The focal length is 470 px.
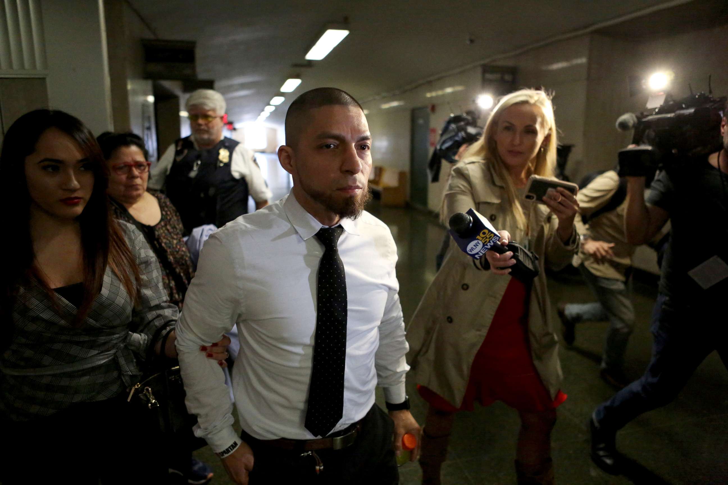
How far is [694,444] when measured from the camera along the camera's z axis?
253cm

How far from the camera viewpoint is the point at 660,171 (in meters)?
2.13

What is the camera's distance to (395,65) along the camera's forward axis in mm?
9898

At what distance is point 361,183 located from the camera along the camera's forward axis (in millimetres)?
1232

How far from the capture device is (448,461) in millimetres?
2465

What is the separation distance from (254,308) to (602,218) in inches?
107

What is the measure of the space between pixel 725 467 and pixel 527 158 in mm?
1915

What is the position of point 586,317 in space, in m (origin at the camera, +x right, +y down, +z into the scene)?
(1.70, 0.57, 3.55)

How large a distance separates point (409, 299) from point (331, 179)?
12.5ft

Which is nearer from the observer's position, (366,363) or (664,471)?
(366,363)

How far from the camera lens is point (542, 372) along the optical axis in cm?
189

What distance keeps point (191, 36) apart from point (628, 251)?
256 inches

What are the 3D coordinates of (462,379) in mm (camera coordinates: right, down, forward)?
(408, 567, 1932)

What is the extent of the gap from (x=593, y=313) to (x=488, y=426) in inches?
53.1

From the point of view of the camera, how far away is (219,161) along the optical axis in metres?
3.02

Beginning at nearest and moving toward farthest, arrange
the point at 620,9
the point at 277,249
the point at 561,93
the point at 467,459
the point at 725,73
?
the point at 277,249
the point at 725,73
the point at 467,459
the point at 620,9
the point at 561,93

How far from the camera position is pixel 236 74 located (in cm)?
1028

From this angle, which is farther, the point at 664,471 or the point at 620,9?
the point at 620,9

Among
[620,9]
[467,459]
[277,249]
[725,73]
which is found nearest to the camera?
[277,249]

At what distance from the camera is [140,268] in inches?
62.8

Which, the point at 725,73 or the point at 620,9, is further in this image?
the point at 620,9

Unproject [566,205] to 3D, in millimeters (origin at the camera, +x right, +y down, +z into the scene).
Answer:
(759, -139, 1743)

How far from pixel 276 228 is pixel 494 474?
6.17 ft
